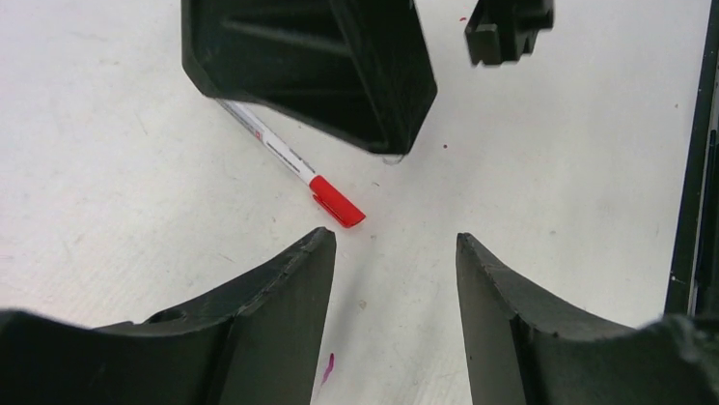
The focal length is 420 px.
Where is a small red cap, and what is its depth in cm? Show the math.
Position in the image: (333, 201)
Endpoints: (311, 181), (356, 223)
Span in pixels = sqrt((356 - 311)^2 + (223 - 181)^2) = 62 px
Real span: about 4.1 cm
Distance from the camera = focal length * real span / span in pixels = 420 * 4.1 / 62 = 27.8 cm
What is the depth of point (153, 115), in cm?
27.9
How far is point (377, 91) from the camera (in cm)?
7.7
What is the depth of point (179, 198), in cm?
26.1
